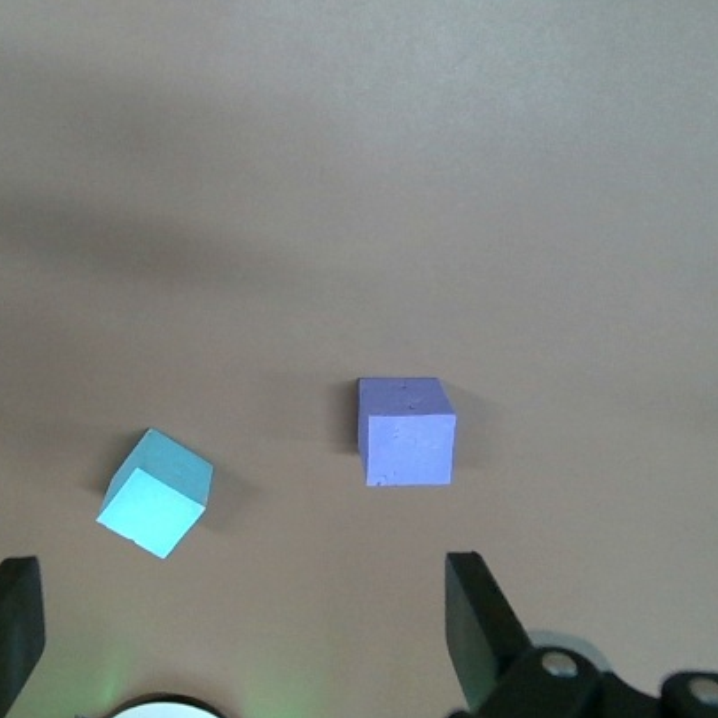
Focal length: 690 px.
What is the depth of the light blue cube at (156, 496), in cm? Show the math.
Physical size ~ 8.0 cm
Endpoints: (131, 539), (186, 448)
Size in pixels = sqrt((186 - 131)**2 + (539 - 448)**2) = 106 px
Depth = focal length * physical size / size in pixels = 690 * 8.0 / 106 = 52.1 cm
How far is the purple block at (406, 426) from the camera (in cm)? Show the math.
Physical size ~ 7.9 cm
Endpoints: (406, 378), (406, 484)
Size in pixels = 484 - 378 = 106 px
Depth = focal length * physical size / size in pixels = 690 * 7.9 / 106 = 51.4 cm
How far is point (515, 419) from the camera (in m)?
0.547
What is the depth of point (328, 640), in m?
0.629
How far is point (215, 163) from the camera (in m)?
0.476
